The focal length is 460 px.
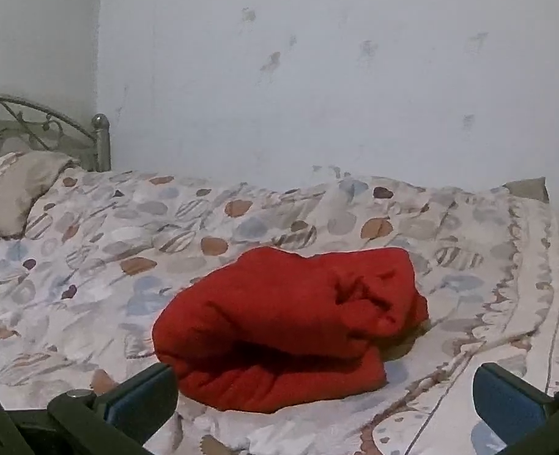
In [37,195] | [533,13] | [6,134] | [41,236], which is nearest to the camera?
[41,236]

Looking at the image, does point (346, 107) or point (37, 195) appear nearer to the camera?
point (37, 195)

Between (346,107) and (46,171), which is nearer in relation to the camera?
(46,171)

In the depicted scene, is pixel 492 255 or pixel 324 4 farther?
pixel 324 4

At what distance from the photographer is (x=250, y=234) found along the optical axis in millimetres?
879

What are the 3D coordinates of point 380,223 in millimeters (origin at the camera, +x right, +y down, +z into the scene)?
(183, -7, 816)

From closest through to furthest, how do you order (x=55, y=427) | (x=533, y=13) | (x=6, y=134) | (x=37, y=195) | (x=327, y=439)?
1. (x=55, y=427)
2. (x=327, y=439)
3. (x=37, y=195)
4. (x=533, y=13)
5. (x=6, y=134)

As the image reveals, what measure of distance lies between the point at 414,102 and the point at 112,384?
5.072 ft

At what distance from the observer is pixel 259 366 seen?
0.365 m

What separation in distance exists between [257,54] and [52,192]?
108.9 cm

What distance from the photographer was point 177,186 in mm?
1100

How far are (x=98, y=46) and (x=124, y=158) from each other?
2.090 feet

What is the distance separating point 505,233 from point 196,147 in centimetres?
152.7

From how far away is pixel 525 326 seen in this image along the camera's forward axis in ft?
1.327

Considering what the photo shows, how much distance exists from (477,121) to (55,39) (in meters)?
1.876

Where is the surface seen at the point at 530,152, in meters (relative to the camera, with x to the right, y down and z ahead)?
(0.917, -0.292, 1.494)

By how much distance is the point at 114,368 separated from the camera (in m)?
0.425

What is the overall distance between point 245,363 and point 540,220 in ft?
2.226

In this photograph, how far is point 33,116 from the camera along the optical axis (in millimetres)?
1751

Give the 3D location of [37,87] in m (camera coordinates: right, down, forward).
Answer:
(-1.088, -0.627, 1.769)

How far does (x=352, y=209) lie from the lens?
0.884 metres

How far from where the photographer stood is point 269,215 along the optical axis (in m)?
0.900

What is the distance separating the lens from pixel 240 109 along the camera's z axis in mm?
1903
